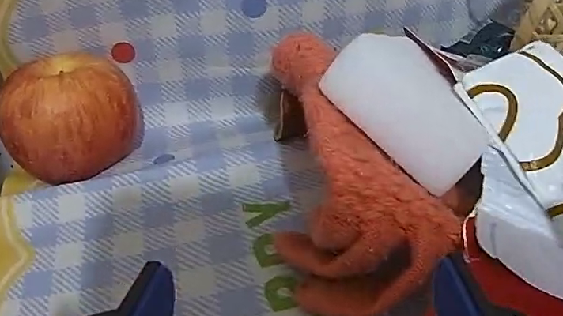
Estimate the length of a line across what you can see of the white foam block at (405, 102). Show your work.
True size: about 7.0 cm
Endpoints: (345, 46), (472, 165)
Apparent size = sqrt((472 - 345)^2 + (165 - 46)^2) = 174 px
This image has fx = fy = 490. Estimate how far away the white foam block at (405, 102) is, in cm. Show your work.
Depth = focal length * true size / apparent size = 490 * 7.0 / 174 = 19.7 cm
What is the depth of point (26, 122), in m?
0.219
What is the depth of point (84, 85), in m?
0.235
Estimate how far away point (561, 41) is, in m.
0.254
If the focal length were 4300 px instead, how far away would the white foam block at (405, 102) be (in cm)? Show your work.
Depth = focal length * true size / apparent size = 4300 * 7.0 / 174 = 173.0 cm
